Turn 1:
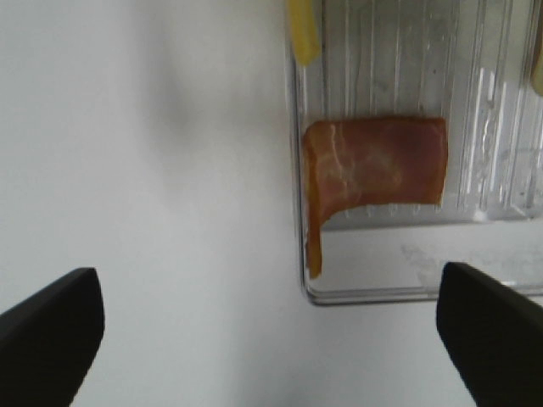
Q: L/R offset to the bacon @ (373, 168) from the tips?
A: right by 0.051 m
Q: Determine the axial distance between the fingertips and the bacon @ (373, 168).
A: ~0.087 m
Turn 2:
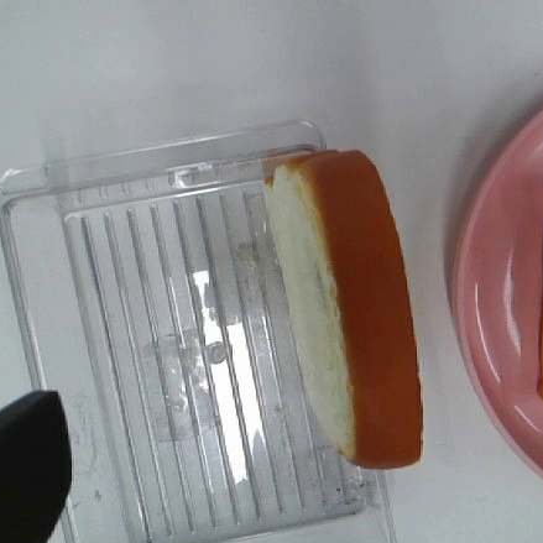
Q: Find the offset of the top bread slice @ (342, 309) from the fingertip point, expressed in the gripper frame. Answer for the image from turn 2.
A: right by 0.008 m, up by 0.007 m, forward by 0.041 m
